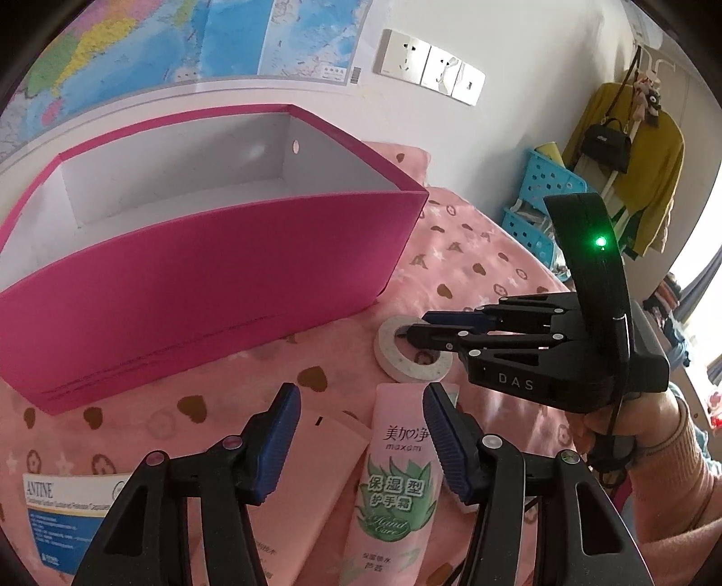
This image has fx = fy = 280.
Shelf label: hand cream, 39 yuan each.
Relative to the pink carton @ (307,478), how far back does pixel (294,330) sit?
Approximately 69 millimeters.
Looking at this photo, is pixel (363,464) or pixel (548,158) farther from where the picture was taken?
The farther one is pixel (548,158).
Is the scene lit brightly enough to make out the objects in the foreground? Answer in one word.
Yes
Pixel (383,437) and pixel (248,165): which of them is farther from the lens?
pixel (248,165)
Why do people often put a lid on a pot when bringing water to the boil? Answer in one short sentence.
A lid traps heat, so the water boils sooner.
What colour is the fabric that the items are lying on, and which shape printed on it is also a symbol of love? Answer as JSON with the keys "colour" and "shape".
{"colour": "pink", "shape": "heart"}
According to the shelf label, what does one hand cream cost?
One hand cream costs 39 yuan.
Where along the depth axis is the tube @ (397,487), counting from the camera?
113 millimeters.
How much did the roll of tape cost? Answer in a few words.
Can't tell from the photo.
